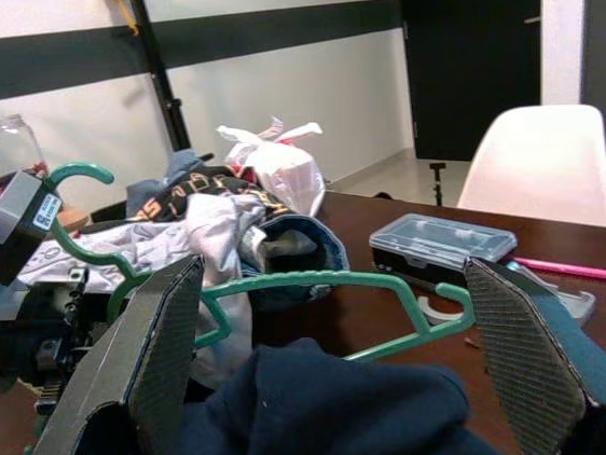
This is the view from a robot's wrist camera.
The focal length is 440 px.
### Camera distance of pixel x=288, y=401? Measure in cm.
18.6 cm

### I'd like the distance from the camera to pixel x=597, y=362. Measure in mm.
72 mm

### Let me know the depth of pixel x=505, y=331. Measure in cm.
9.2 cm

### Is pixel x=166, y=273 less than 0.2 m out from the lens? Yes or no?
yes

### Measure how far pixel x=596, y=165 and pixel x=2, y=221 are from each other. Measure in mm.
1033 mm

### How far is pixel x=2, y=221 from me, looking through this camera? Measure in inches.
8.4 in

